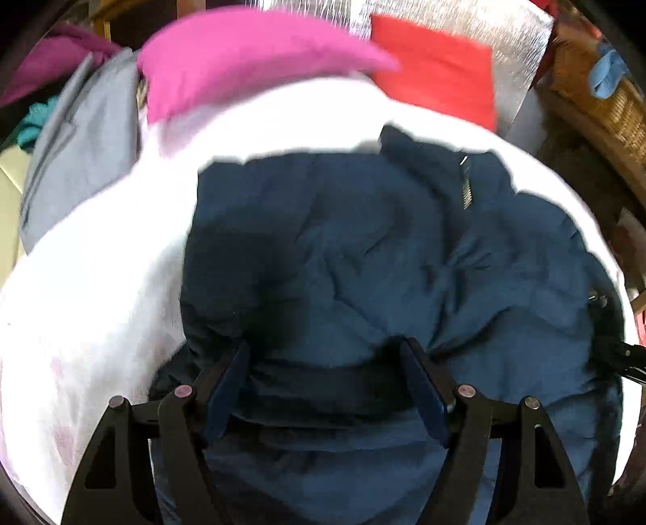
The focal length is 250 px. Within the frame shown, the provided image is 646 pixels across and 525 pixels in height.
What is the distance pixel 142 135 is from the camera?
275 millimetres

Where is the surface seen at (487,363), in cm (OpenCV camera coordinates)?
(9.7, 5.1, 11.4)

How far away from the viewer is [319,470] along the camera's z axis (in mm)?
107

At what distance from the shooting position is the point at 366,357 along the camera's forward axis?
0.128m

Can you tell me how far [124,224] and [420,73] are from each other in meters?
0.701

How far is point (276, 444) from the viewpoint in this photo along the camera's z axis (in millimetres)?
112

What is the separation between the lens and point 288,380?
122 mm

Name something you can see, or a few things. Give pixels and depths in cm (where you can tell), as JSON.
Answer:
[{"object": "navy padded jacket", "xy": [363, 250], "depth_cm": 15.3}, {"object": "white bed cover", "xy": [92, 282]}, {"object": "silver foil panel", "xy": [512, 44]}, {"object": "red pillow", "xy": [436, 68]}, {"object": "wicker basket", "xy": [616, 116]}, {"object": "pink pillow", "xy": [242, 52]}]

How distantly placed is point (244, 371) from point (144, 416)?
5.7 centimetres

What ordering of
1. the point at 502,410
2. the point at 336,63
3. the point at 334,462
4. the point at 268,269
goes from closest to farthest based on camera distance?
the point at 502,410
the point at 334,462
the point at 268,269
the point at 336,63

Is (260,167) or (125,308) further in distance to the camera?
(260,167)

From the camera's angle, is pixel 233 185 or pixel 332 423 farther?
pixel 233 185

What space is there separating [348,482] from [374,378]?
0.065 m

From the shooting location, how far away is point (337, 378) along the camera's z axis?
0.407 ft

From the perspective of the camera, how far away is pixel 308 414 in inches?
4.50

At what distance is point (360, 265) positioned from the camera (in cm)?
15.0

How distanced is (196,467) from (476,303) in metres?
0.153

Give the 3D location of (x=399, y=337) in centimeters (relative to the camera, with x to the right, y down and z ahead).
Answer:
(4.4, 3.5, 13.2)
